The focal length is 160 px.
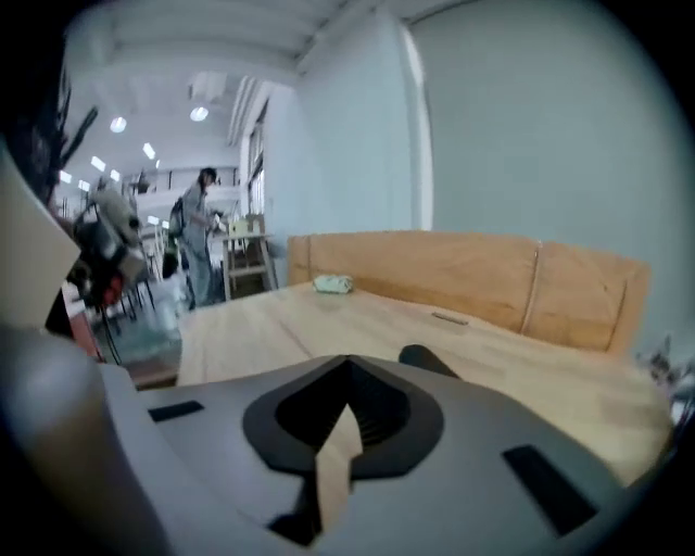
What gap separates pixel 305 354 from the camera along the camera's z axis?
13.39 inches

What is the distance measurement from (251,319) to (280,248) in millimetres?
1464

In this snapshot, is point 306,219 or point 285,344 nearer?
point 285,344

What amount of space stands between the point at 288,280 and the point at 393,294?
3.702ft

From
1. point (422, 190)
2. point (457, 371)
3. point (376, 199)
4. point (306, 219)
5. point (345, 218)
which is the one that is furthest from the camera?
point (306, 219)

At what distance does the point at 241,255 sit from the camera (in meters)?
2.041

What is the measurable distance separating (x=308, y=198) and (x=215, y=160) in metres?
5.215

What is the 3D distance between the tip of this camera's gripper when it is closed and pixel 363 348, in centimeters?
28.3

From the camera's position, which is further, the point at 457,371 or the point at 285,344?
the point at 285,344

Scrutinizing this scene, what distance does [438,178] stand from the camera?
0.598 m

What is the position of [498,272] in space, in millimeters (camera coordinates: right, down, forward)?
(445, -4, 375)

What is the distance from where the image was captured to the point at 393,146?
22.79 inches

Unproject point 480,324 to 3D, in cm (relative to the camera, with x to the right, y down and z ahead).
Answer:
(40.1, 15.3, 39.8)

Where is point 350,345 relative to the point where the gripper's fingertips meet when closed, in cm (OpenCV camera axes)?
(1.5, 12.0, 26.3)

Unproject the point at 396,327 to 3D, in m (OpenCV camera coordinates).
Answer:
(0.140, 0.152, 0.434)

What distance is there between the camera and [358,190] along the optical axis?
79.9cm

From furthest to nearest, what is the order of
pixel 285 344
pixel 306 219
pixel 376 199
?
pixel 306 219
pixel 376 199
pixel 285 344

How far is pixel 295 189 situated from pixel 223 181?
4648 millimetres

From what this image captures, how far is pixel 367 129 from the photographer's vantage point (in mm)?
675

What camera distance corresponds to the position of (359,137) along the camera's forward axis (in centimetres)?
72.1

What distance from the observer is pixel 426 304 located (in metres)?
0.563

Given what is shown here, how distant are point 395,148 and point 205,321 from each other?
3.252 ft

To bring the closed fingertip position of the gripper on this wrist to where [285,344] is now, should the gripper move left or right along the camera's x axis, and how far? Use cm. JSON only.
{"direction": "left", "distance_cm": 14.7}

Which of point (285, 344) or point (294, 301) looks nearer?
point (285, 344)

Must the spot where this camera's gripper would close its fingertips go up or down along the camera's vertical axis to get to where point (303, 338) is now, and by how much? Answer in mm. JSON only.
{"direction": "down", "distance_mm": 117}

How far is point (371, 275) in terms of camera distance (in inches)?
29.62

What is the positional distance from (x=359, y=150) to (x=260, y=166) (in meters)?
3.697
